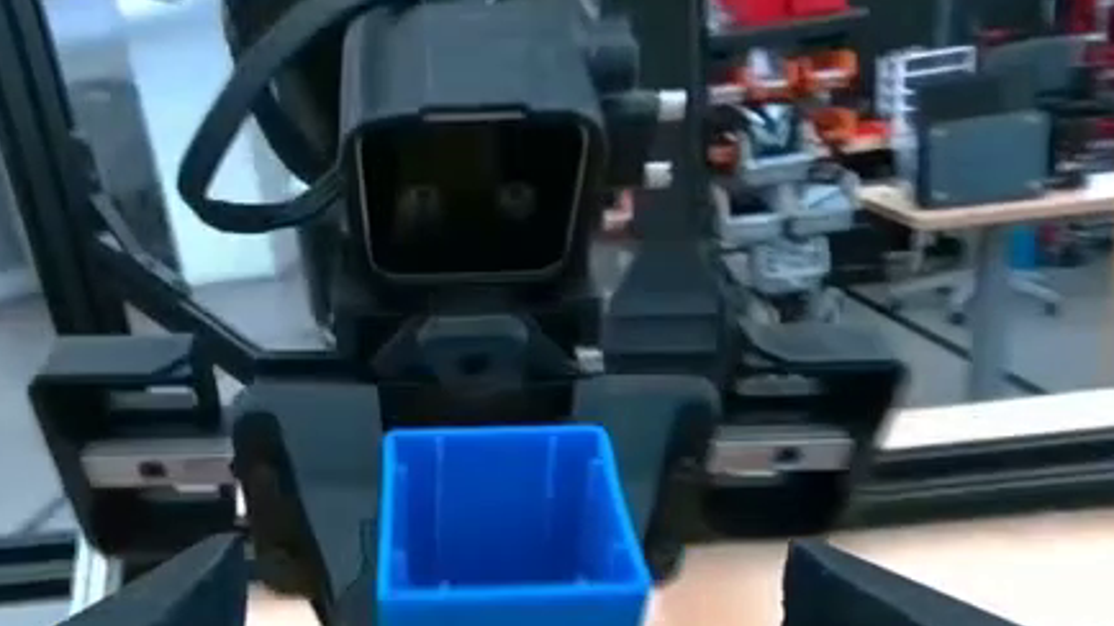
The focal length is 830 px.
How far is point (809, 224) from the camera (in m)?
1.92
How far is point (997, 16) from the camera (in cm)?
384.9
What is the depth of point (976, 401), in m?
2.35
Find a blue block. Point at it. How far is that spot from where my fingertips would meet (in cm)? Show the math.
Where the fingertips would meet: at (522, 572), depth ≈ 10.9 cm
Blue block: at (509, 558), depth ≈ 12.6 cm
Ahead = object depth - fingertip depth = 12.6 - 10.9 = 1.7 cm
Right of the fingertips ≈ 0.0 cm
Down from the fingertips ≈ 0.1 cm
Total distance = √(ahead² + right² + down²) = √(1.7² + 0.0² + 0.1²) = 1.7 cm
